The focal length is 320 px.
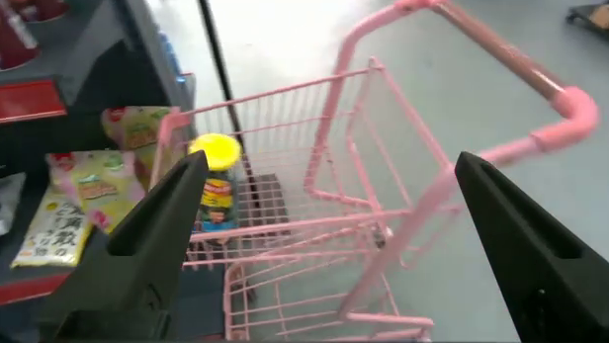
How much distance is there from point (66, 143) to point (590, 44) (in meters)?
2.842

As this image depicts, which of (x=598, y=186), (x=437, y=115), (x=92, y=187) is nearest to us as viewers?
(x=92, y=187)

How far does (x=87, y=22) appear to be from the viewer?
0.467 m

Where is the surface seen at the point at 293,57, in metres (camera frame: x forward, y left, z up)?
(2.187, 0.077, 0.760)

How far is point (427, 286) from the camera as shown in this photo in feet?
3.718

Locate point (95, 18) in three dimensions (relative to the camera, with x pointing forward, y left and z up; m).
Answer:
(0.485, 0.312, 0.229)

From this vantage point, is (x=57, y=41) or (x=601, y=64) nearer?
(x=57, y=41)

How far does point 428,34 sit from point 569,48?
87.1cm

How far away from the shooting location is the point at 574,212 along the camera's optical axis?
4.367 ft

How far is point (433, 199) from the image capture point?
1.311 ft

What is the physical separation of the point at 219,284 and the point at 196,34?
74.99 inches

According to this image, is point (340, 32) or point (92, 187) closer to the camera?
point (92, 187)

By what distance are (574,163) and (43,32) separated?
6.283 feet

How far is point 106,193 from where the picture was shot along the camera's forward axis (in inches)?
24.93

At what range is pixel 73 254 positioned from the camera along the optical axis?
0.671 meters

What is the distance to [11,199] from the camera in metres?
0.768

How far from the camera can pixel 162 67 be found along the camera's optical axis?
0.723 m

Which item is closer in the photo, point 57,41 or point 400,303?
point 57,41

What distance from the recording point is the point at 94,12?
0.487m

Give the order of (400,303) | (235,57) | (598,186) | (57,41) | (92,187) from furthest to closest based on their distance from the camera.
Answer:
(235,57)
(598,186)
(400,303)
(92,187)
(57,41)

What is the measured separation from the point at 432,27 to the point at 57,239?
2.491m

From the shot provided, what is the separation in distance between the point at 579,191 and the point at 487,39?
1.321 m

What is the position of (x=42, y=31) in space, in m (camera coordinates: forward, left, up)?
(0.449, 0.362, 0.194)
